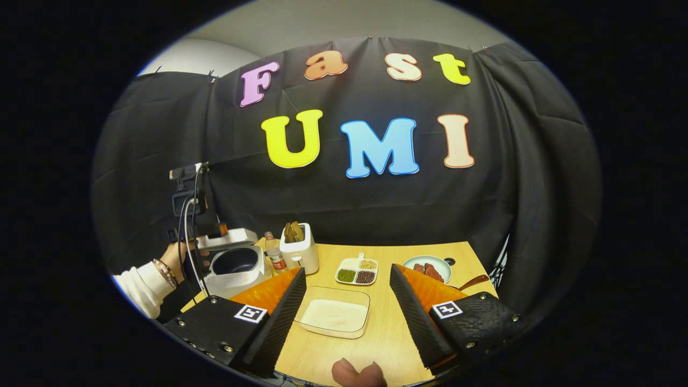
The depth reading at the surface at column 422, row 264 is 60.5 cm.
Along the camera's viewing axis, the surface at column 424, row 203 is 78.8 cm out.
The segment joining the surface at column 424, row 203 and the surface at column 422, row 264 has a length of 33.6 cm.
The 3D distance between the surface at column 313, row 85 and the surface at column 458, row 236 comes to 119.4 cm.
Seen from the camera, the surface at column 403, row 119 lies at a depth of 69.4 cm.
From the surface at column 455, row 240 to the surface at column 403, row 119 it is 77.6 cm.
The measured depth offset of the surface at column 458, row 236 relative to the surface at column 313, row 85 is 10.6 cm.
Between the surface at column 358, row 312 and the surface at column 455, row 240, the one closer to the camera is the surface at column 358, row 312.
